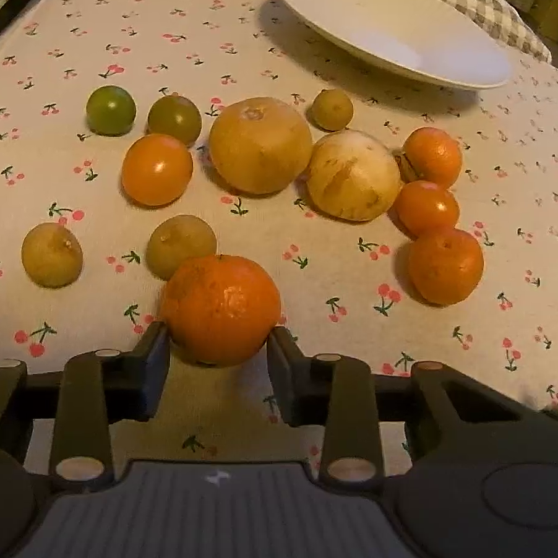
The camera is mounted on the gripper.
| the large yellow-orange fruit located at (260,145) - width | 4.9 cm |
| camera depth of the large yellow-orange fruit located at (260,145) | 21.0 cm |
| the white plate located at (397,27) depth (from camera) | 38.4 cm |
